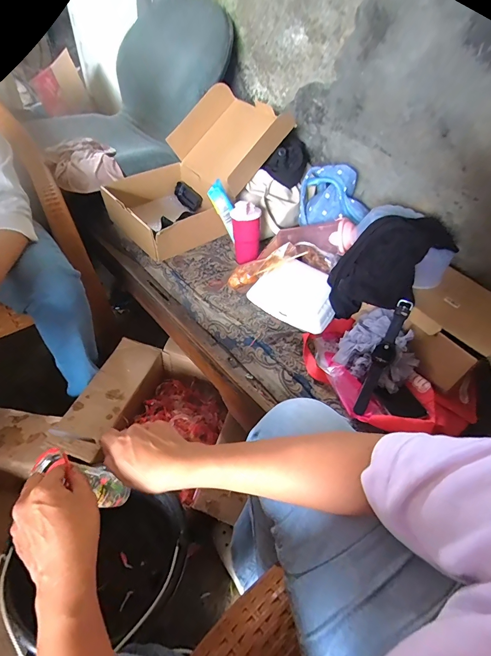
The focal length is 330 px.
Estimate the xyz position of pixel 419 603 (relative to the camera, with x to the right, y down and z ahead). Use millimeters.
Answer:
(176, 278, 338)

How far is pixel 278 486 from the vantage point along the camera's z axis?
1.192 ft

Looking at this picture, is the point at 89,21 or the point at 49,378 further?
the point at 89,21

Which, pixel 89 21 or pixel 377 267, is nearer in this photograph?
pixel 377 267

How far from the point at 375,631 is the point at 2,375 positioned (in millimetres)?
898

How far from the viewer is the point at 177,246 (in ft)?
2.81

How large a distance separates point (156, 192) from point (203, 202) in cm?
13.3

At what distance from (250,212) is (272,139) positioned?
21.3cm

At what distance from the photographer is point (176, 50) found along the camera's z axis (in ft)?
3.04

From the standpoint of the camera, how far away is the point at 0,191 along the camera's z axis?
25.30 inches

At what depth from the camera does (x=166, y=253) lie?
849mm

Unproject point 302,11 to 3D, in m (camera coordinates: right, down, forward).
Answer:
(0.133, -0.739, 0.783)

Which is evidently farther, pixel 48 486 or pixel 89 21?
pixel 89 21

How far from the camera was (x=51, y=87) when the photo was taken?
1.36 meters

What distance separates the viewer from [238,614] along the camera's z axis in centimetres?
44.4

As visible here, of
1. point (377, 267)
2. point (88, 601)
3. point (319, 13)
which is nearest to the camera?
point (88, 601)

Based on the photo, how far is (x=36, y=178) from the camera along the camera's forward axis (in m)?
0.83

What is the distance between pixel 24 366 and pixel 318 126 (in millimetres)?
1000

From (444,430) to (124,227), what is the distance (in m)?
0.85

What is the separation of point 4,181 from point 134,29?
0.73m

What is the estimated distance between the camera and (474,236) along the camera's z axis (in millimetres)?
787

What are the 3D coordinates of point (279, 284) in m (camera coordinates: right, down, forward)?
(0.071, -0.091, 0.706)

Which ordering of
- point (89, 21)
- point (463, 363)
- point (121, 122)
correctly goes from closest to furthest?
1. point (463, 363)
2. point (121, 122)
3. point (89, 21)
